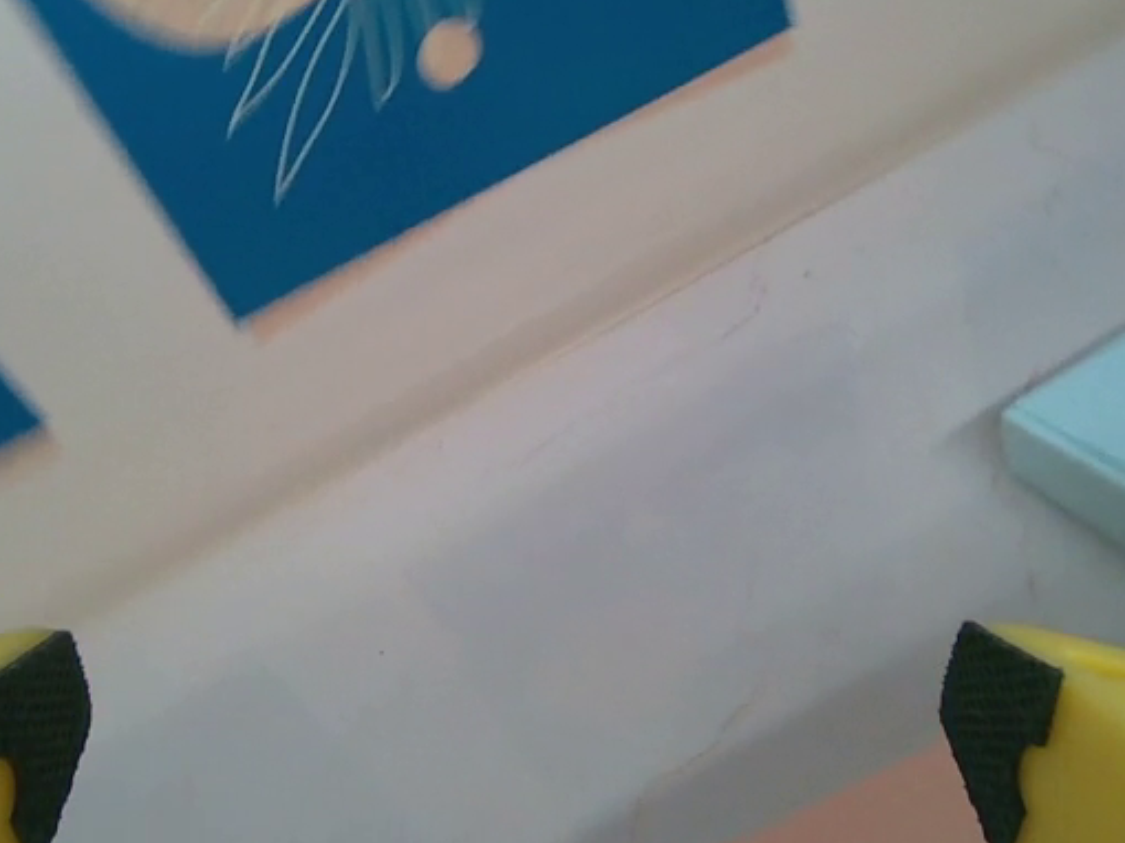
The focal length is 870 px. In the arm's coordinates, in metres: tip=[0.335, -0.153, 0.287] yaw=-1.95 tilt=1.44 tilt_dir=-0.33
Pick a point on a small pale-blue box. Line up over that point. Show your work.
Small pale-blue box: pixel (1108, 438)
Where the gripper would land: below the picture
Offset right in the picture ≈ 0.177 m
Offset up in the picture ≈ 0.215 m
Picture right, in the arm's axes = (cos(yaw), sin(yaw)) = (cos(-1.95), sin(-1.95)) = (-0.370, -0.929)
Picture up, in the arm's axes = (-sin(yaw), cos(yaw)) = (0.929, -0.370)
Move = offset right · picture right + offset up · picture up = 0.177 · (-0.370, -0.929) + 0.215 · (0.929, -0.370) = (0.134, -0.244) m
New position = tip + move = (0.335, -0.153) + (0.134, -0.244) = (0.469, -0.397) m
Length of the move = √(0.134² + (-0.244)²) = 0.278 m
Lined up to begin with (within 0.02 m)? 0.278 ≥ 0.02, so no
